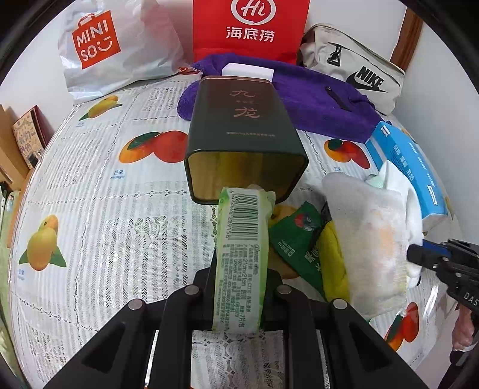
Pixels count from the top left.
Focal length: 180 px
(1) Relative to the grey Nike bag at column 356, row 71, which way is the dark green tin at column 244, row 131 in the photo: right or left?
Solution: left
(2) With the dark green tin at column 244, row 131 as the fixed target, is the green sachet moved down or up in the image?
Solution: up
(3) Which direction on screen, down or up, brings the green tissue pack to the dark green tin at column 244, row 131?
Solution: up
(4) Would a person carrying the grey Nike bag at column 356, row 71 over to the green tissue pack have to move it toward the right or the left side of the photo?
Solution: left
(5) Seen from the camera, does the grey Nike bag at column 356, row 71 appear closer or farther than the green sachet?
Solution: farther
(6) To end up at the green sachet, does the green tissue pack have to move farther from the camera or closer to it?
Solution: farther
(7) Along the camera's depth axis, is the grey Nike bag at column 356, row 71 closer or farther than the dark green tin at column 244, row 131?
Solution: farther
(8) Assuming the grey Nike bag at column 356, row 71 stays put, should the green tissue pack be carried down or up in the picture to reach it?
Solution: up
